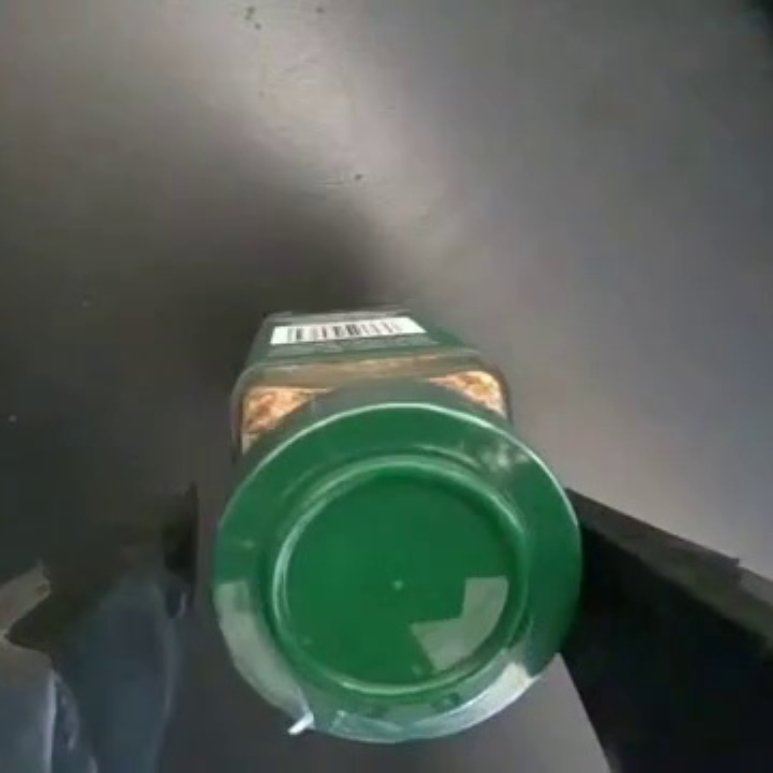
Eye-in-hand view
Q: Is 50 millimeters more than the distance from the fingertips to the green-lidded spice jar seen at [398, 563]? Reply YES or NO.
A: YES
